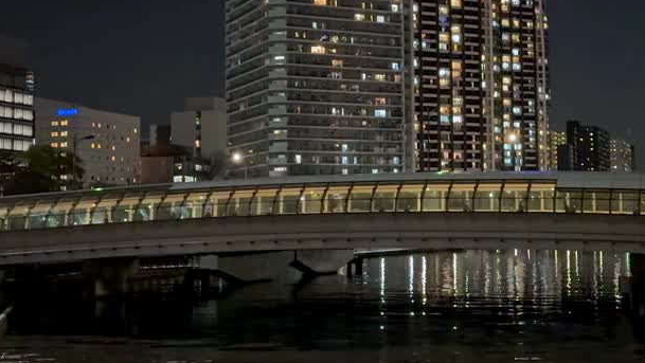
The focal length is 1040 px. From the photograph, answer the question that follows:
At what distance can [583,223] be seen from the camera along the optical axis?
242 feet

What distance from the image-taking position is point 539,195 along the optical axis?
77397mm

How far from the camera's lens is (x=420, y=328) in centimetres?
7084

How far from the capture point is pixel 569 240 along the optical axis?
2929 inches

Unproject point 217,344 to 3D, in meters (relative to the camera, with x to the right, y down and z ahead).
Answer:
(-6.21, 9.79, 64.31)

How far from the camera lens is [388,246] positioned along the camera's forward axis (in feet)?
262

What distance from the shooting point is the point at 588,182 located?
7646 cm

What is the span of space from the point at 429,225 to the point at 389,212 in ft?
10.4

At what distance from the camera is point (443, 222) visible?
7748cm

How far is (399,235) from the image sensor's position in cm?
7787

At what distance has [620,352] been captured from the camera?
54768 millimetres

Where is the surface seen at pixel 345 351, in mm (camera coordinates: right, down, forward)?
(1353, 9511, 58890)

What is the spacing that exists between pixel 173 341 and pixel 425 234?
2094cm

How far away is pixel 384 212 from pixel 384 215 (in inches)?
12.4

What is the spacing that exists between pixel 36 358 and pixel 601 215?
126 ft

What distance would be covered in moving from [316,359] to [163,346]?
12.2 meters

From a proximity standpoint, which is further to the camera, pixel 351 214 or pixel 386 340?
pixel 351 214

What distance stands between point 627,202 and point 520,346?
841 inches

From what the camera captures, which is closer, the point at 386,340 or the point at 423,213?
the point at 386,340

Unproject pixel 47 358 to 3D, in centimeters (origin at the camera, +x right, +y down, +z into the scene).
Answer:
(-1482, 957, 5919)
